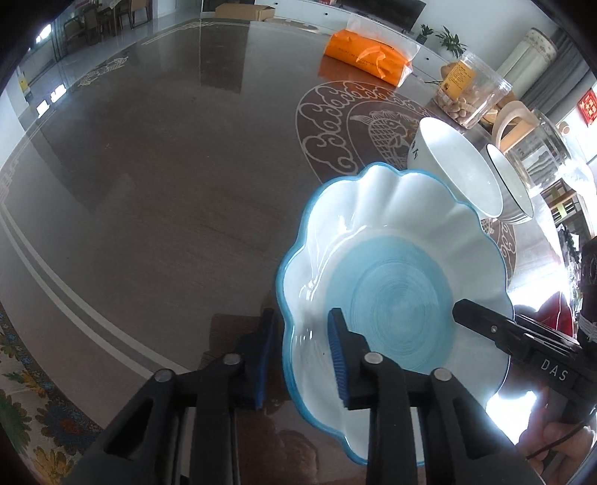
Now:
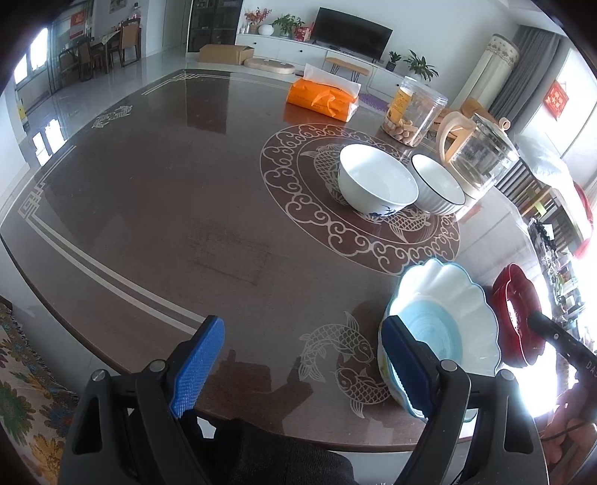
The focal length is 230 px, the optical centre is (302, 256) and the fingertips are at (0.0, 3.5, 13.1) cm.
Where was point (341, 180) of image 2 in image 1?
[418, 163]
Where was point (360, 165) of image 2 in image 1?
[436, 146]
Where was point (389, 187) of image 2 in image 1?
[466, 180]
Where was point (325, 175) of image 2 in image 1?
[385, 152]
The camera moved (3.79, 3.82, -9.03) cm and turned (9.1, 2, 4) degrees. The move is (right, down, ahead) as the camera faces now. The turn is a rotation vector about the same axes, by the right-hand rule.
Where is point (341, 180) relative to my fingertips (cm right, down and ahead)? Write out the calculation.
In image 1: (418, 163)
Lens distortion: too large to triangulate
Depth ≈ 26.3 cm
Right of the camera ≈ 4.7 cm
Down from the camera ≈ -9.1 cm
Offset = (right, down, depth) - fingertips = (4.7, -9.1, 26.3) - (0.0, 3.5, 13.1) = (4.7, -12.6, 13.2) cm
Between the fingers? no
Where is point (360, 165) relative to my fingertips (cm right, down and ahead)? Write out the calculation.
In image 1: (436, 146)
Lens distortion: too large to triangulate
Depth ≈ 29.7 cm
Right of the camera ≈ 8.3 cm
Down from the camera ≈ -12.8 cm
Offset = (right, down, depth) - fingertips = (8.3, -12.8, 29.7) - (0.0, 3.5, 13.1) = (8.3, -16.3, 16.6) cm
Between the fingers? no
